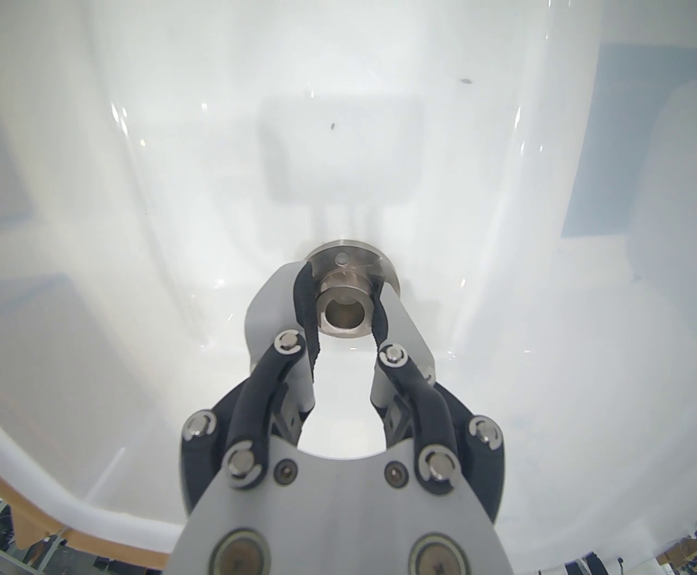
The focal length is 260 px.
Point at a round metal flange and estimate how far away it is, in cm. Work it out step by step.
Pixel: (347, 268)
Opposite edges: (346, 240), (364, 335)
Span in pixels = √((364 − 346)² + (335 − 240)²) = 97 px
Physical span ≈ 4.9 cm
Depth = focal length × physical span / span in pixels = 260 × 4.9 / 97 = 13.1 cm
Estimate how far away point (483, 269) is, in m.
0.13
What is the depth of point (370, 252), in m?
0.13
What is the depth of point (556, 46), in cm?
8.6
